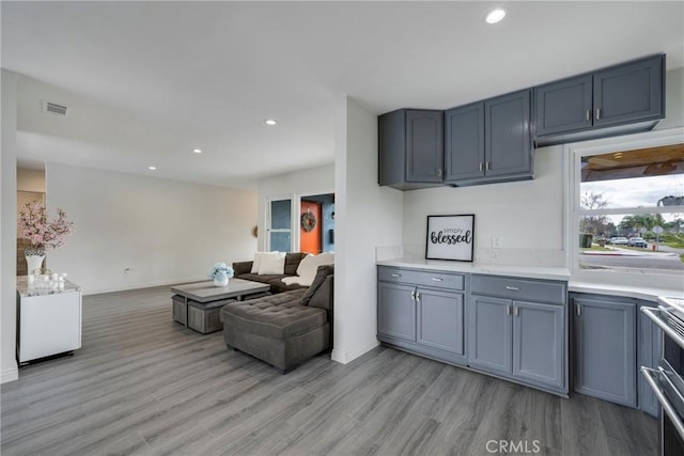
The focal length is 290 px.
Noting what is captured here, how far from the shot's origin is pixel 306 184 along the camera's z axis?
5883 millimetres

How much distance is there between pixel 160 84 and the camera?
2523 millimetres

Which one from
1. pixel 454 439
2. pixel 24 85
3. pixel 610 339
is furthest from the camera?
pixel 24 85

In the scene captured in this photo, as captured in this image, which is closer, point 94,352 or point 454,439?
point 454,439

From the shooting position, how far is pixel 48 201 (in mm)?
5176

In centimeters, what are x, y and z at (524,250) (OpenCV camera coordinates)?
(179, 22, 279)

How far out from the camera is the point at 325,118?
3268mm

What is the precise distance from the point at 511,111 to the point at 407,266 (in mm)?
1725

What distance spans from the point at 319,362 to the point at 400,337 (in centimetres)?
86

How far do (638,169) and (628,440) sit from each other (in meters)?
2.09

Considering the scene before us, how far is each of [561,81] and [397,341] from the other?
277 cm

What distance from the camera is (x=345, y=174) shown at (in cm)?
275

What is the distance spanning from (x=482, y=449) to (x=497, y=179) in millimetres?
2224

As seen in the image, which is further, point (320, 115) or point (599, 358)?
point (320, 115)

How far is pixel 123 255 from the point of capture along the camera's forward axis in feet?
20.0

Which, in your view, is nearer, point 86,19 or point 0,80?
point 86,19

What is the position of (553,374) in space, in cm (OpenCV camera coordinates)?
(159, 110, 215)

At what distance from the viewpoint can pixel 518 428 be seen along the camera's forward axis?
1812 mm

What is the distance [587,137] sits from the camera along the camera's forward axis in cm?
246

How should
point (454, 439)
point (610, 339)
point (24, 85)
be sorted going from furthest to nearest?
point (24, 85) → point (610, 339) → point (454, 439)

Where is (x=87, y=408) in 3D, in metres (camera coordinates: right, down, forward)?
(-1.79, 1.27, 2.01)

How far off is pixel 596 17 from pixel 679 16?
1.59 ft

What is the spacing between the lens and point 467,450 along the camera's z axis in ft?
5.36
